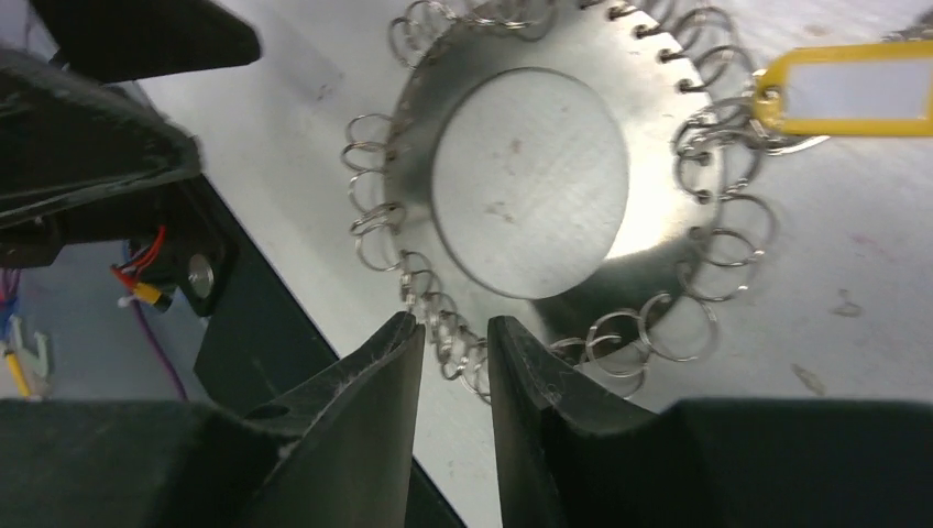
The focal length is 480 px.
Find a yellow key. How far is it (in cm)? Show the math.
Pixel: (841, 90)
Opposite edges: (842, 46), (842, 134)
Size in the image = 134 - 46 = 88 px
True size ≈ 2.3 cm
Depth = focal length * true size / size in the image = 480 * 2.3 / 88 = 12.5 cm
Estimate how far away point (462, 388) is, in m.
0.215
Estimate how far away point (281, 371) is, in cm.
29.8
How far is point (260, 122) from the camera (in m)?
0.278
